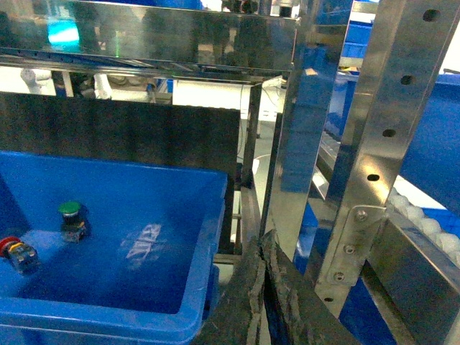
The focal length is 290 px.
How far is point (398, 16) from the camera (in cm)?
23.0
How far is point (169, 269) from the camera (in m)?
0.52
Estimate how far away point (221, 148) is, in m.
0.53
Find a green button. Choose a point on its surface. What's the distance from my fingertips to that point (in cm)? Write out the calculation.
Where the fingertips would meet: pixel (260, 243), depth: about 10.1 cm
Green button: pixel (70, 208), depth: about 54.2 cm
Ahead = object depth - fingertip depth = 54.2 - 10.1 = 44.1 cm
Right of the fingertips: about -31.8 cm
Down from the fingertips: about 3.4 cm
Distance = sqrt(ahead^2 + right^2 + down^2) = sqrt(44.1^2 + (-31.8)^2 + 3.4^2) = 54.5 cm
